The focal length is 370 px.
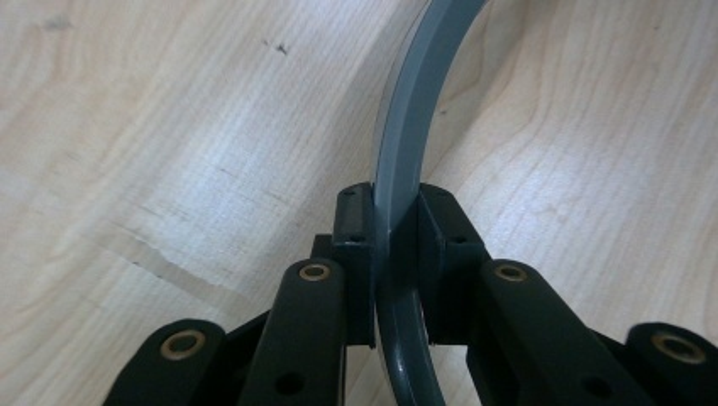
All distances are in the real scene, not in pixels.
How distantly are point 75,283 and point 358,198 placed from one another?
12.1 centimetres

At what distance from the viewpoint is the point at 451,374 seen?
5.18 inches

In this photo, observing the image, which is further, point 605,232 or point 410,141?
point 605,232

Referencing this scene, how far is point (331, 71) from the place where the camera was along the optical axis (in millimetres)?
140

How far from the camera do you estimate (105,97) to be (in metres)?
0.142

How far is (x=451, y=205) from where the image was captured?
9.1 centimetres

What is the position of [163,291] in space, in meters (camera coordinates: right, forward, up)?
(-0.074, 0.139, -0.033)

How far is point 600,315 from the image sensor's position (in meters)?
0.135

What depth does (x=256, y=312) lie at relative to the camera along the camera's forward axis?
137 mm

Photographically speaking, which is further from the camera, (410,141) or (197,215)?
(197,215)

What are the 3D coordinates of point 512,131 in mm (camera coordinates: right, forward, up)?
(58, 138, 27)

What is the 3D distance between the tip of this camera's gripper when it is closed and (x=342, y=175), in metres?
0.035

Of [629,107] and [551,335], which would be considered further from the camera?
[629,107]

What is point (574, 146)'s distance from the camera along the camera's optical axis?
0.137 metres

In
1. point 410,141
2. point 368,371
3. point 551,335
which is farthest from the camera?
point 368,371

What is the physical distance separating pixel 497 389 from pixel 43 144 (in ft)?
0.576

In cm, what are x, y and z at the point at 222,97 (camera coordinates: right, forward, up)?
(-5.2, 14.1, 4.1)

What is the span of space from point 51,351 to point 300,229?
106 millimetres

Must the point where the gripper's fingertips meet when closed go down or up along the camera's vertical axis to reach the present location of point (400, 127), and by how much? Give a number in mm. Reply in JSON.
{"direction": "up", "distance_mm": 26}

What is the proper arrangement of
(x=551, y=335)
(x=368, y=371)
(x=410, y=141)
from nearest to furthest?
1. (x=551, y=335)
2. (x=410, y=141)
3. (x=368, y=371)

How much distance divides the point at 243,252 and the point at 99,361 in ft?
0.225

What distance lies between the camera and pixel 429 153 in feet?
0.454

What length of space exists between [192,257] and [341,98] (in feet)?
0.271

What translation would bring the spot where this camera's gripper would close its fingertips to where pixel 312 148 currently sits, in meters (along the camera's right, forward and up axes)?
(-0.027, 0.026, 0.028)

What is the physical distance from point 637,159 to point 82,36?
21.9 cm

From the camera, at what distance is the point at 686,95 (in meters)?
0.137

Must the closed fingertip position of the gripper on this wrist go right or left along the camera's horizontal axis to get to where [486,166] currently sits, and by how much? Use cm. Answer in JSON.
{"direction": "right", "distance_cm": 3.8}
